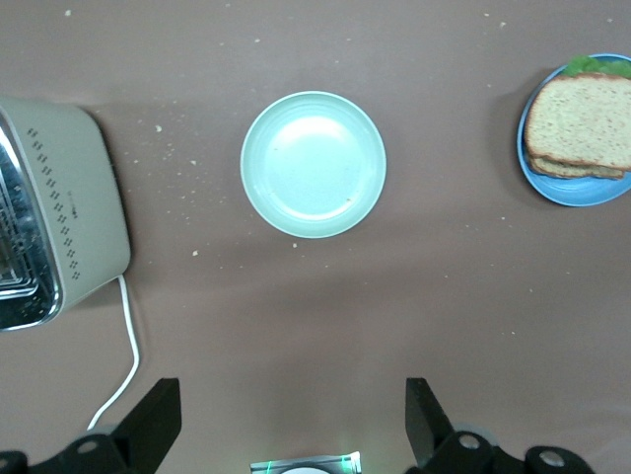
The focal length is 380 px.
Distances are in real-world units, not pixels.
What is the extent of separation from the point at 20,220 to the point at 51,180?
2.11 inches

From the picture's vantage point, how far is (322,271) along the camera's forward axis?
0.588 m

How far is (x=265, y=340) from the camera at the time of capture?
61.7cm

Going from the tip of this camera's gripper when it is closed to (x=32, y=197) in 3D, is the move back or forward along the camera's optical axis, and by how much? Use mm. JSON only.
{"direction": "forward", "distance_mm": 217}

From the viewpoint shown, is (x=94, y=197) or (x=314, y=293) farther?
(x=314, y=293)

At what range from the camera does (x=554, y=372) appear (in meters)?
0.634

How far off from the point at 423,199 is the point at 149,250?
1.372 ft

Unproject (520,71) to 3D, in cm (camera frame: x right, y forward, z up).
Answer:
(27.6, 51.9, 23.2)

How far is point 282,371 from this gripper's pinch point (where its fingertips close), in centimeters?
49.5

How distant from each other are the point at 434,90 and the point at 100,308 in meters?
0.600

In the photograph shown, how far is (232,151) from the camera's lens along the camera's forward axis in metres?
0.542

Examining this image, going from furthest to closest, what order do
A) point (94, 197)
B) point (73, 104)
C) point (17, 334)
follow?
point (17, 334)
point (73, 104)
point (94, 197)

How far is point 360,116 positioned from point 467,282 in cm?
30.3

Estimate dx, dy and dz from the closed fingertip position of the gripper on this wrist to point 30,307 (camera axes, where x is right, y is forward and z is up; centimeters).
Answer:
(-29.9, 24.2, -0.9)

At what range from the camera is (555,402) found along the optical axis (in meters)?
0.648

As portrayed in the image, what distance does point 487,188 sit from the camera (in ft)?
1.828

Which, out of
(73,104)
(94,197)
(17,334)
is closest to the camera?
(94,197)

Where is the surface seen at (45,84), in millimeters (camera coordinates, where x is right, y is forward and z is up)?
(-373, 518, 214)

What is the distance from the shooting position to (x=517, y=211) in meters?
0.566

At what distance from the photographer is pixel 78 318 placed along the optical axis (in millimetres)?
605

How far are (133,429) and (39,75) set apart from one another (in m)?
0.588

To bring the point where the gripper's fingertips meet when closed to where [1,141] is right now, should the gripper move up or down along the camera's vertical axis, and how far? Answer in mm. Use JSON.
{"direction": "up", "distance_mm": 158}

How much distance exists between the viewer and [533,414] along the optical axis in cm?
65.4

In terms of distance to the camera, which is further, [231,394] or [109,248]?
[231,394]

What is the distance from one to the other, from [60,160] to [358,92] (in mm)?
376

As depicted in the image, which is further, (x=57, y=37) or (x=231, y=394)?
(x=231, y=394)

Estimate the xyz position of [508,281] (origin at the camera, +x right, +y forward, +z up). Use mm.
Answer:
(296, 593, -64)
